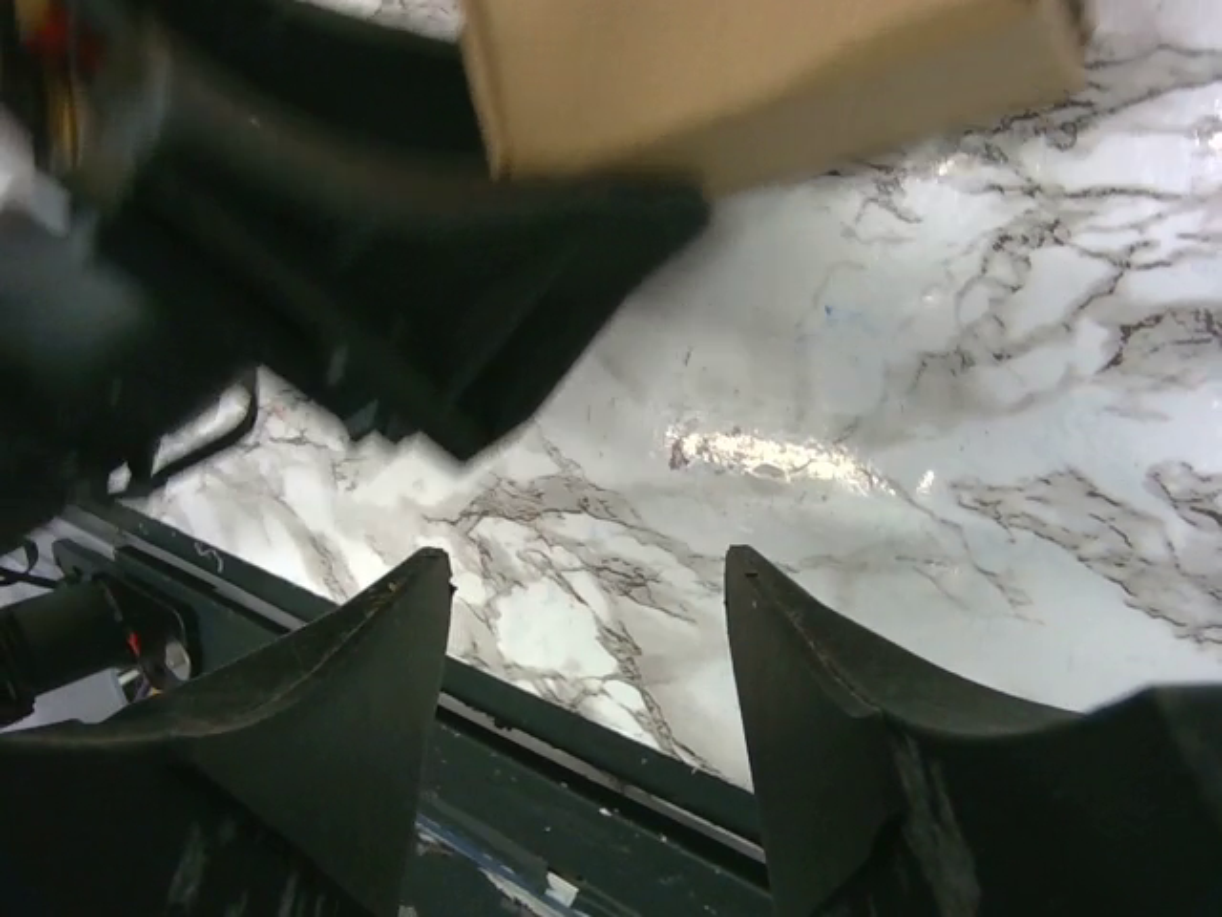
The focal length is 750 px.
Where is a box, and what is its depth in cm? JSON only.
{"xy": [732, 94], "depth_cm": 14.1}
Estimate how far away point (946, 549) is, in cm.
19.2
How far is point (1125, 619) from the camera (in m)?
0.17
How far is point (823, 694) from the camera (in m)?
0.08
